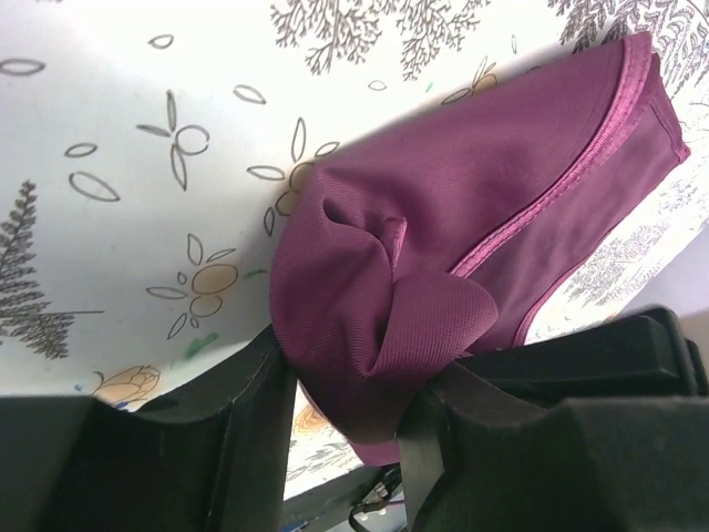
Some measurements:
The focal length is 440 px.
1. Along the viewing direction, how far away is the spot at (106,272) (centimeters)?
9.7 centimetres
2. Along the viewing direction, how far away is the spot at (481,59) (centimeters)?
11.8 centimetres
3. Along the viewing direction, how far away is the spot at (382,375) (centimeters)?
10.4 centimetres
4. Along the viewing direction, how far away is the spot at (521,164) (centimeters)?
14.2 centimetres
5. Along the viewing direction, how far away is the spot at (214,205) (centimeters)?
10.2 centimetres
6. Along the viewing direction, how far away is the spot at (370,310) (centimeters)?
11.2 centimetres
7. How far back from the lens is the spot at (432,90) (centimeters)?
11.6 centimetres
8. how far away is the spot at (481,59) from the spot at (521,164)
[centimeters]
3.9 centimetres
